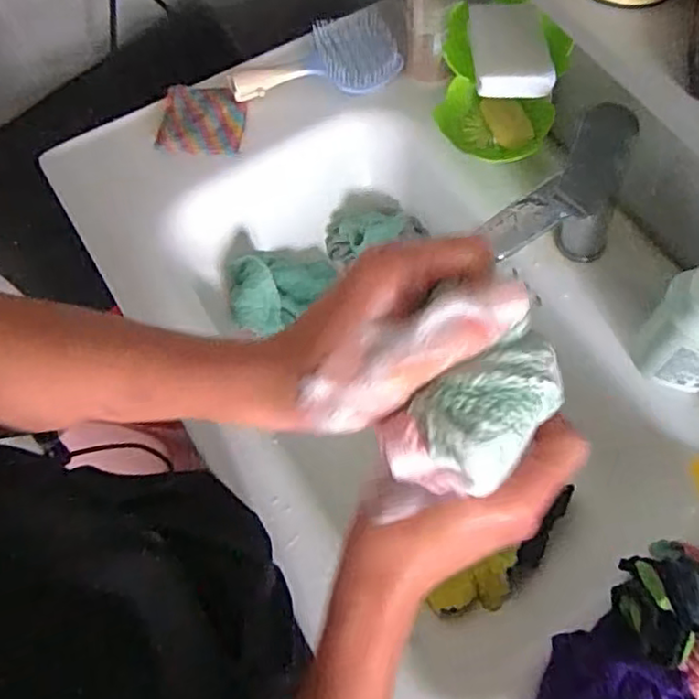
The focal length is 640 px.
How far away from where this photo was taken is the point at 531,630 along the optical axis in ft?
1.691

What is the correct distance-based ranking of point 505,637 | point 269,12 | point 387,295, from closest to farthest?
1. point 387,295
2. point 505,637
3. point 269,12

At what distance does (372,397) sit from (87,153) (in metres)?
0.564

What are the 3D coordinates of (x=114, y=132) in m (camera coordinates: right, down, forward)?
(-0.245, -0.233, 0.703)

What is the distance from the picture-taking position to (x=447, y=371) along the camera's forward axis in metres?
0.262

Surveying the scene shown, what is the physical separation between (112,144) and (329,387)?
21.42 inches

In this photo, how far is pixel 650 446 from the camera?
1.810ft

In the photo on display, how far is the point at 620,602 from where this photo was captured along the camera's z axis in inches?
18.24

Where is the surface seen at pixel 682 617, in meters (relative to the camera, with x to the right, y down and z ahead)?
(0.225, 0.179, 0.419)

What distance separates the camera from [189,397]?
29.9 cm

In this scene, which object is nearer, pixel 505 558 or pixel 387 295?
pixel 387 295

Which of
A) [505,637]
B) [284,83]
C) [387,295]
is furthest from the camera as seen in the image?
[284,83]

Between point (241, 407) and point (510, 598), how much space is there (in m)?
0.378

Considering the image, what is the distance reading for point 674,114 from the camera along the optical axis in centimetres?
35.4

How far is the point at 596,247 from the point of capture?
1.961 feet

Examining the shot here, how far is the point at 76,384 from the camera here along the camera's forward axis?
0.310 meters

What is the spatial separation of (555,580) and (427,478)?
0.339 m

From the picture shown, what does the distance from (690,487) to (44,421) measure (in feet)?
1.573

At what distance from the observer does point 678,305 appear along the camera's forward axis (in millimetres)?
470

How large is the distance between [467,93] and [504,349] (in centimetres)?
44.0

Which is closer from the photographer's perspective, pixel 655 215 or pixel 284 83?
pixel 655 215

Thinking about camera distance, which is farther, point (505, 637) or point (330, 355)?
point (505, 637)

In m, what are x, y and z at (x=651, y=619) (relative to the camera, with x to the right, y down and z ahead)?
(0.209, 0.185, 0.430)
